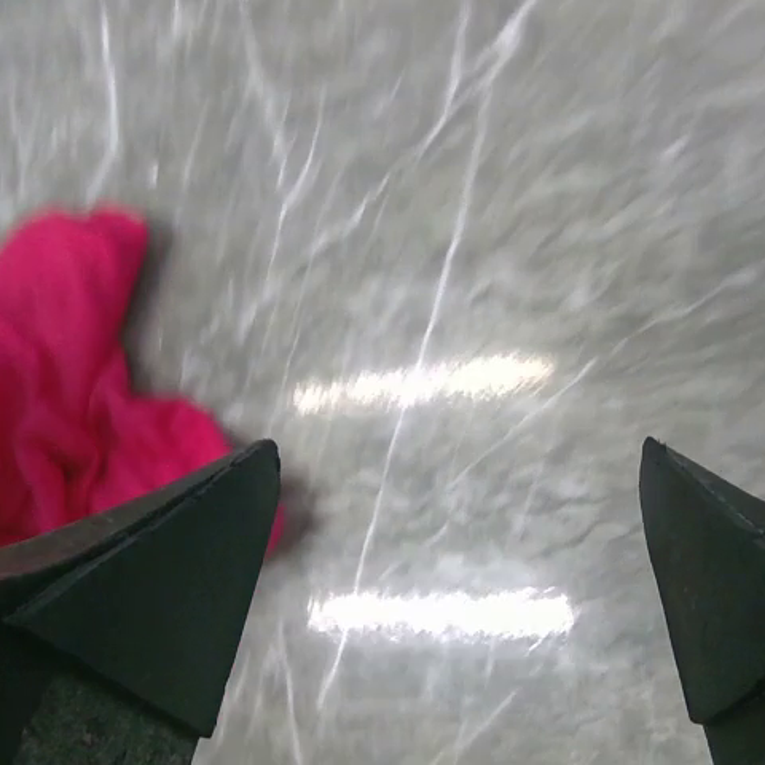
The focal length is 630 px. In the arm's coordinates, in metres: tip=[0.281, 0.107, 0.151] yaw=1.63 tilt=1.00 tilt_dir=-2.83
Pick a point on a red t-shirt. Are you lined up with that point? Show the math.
Red t-shirt: pixel (35, 384)
Spot straight below the gripper: (584, 445)
Error right in the image ≈ -0.300 m
Error up in the image ≈ 0.032 m
Image right, in the arm's axes = (cos(yaw), sin(yaw)) = (cos(1.63), sin(1.63)) = (-0.059, 0.998)
Image up, in the arm's axes = (-sin(yaw), cos(yaw)) = (-0.998, -0.059)
Move = error right × image right + error up × image up = -0.300 × (-0.059, 0.998) + 0.032 × (-0.998, -0.059) = (-0.014, -0.301) m
Target = tip + move = (0.281, 0.107) + (-0.014, -0.301) = (0.267, -0.194) m
Length of the move = √((-0.014)² + (-0.301)²) = 0.301 m
Lined up (within 0.02 m)? 0.301 ≥ 0.02, so no
